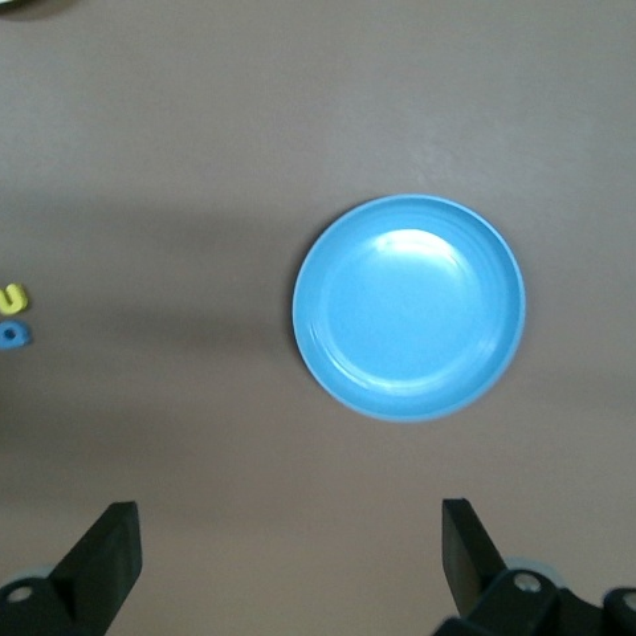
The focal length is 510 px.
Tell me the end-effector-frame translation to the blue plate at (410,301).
Right by 3.5 inches, then up by 1.7 inches, then forward by 11.8 inches
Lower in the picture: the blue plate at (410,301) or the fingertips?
The fingertips
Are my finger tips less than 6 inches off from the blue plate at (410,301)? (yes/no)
No
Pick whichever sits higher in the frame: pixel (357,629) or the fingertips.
The fingertips
